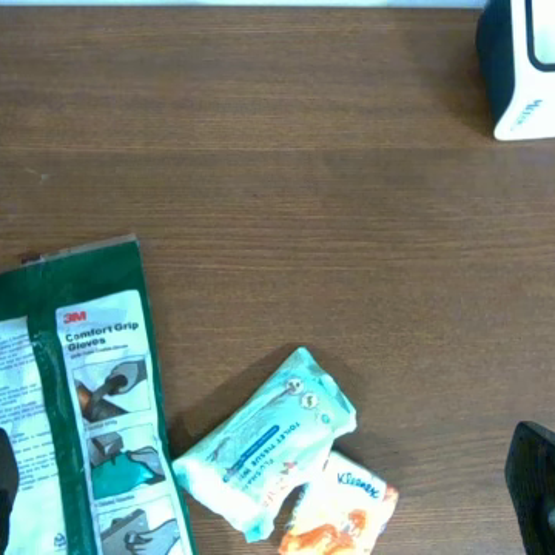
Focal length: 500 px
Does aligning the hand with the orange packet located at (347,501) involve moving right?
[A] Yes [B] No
A
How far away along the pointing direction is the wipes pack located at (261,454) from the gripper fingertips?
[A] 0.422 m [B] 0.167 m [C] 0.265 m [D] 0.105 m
B
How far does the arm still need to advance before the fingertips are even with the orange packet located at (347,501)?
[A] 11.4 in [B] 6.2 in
B
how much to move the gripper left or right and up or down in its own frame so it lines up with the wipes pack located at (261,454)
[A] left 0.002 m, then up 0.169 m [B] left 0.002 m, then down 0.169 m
B
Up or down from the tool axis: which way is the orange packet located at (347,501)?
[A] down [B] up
A
